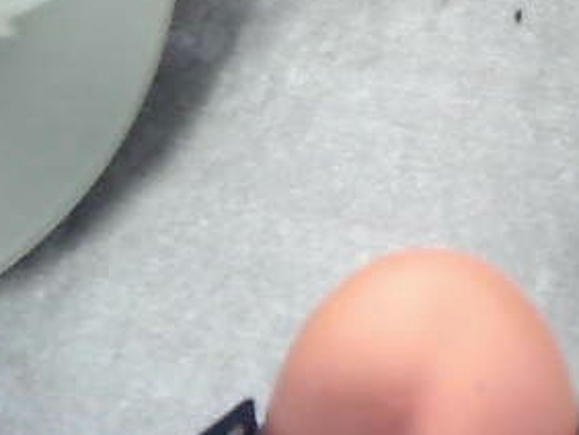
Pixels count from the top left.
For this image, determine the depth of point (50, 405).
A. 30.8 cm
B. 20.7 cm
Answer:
A.
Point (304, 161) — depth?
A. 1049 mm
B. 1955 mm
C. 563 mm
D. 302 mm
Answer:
D.
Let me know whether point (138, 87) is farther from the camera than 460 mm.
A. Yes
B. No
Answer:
B.
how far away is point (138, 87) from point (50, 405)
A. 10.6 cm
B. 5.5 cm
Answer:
A.
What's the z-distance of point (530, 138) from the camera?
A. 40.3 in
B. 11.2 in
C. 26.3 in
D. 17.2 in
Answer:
B.
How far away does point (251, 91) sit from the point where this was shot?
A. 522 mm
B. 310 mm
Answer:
B.
